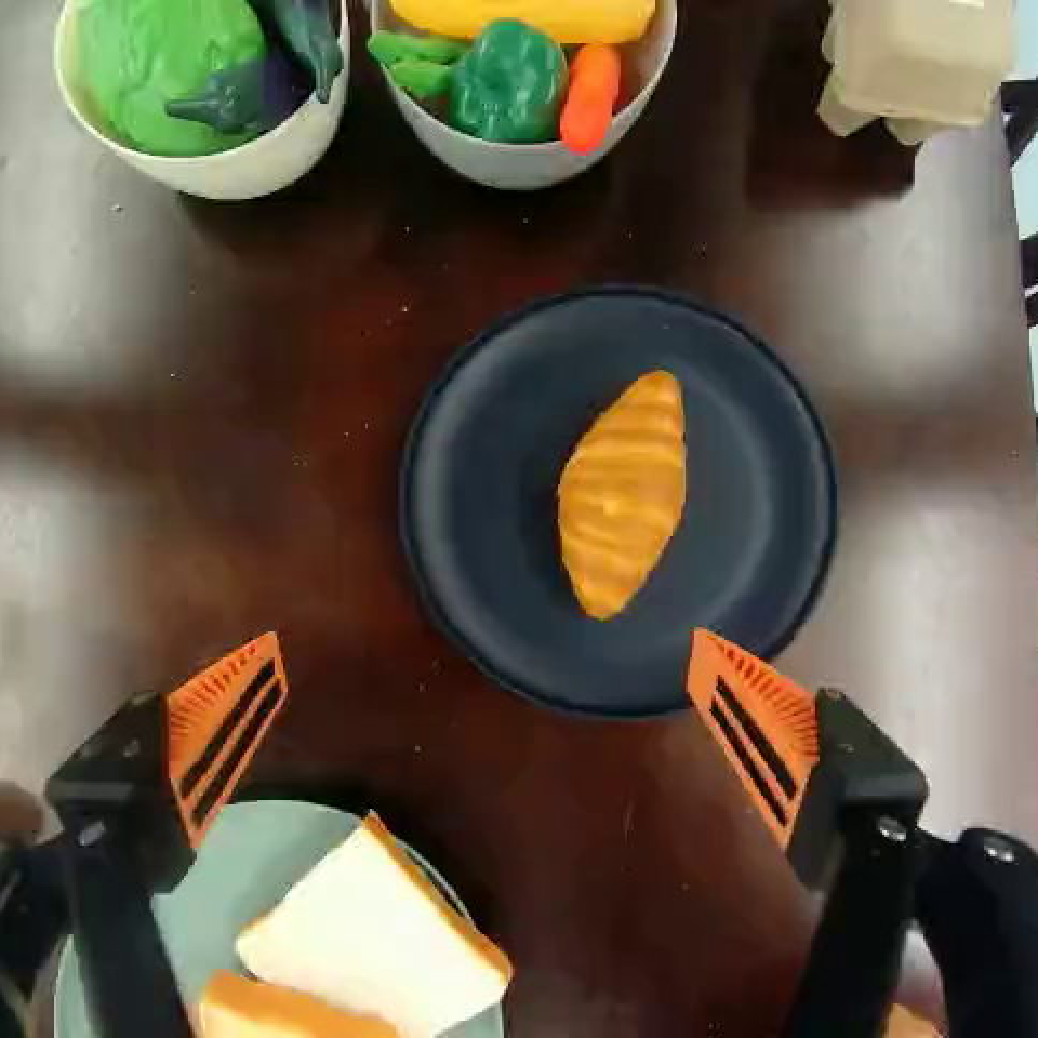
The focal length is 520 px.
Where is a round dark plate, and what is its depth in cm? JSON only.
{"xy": [520, 394], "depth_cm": 31.6}
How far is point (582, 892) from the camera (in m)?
0.30
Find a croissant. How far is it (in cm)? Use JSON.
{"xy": [621, 496], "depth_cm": 27.3}
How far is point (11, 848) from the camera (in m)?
0.10
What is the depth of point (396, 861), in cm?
26.9
